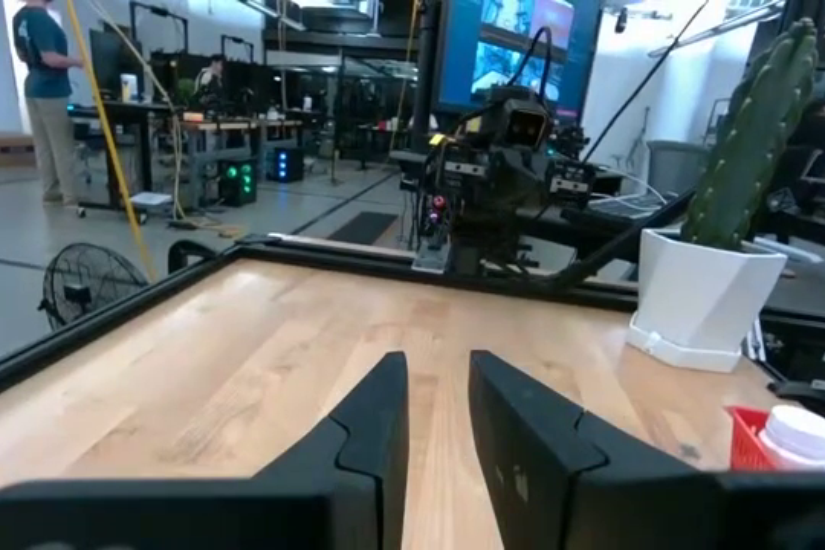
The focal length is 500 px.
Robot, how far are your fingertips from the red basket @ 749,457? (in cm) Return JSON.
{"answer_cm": 36.4}
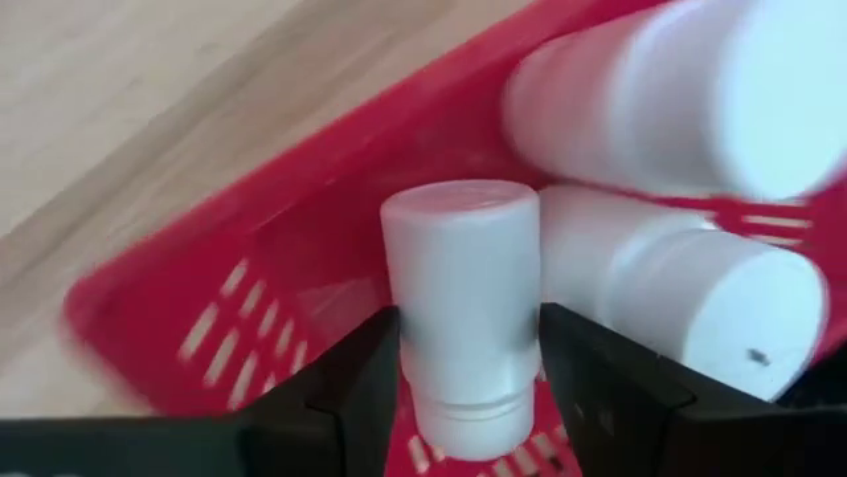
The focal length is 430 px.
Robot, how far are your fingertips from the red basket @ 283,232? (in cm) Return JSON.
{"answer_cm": 5.8}
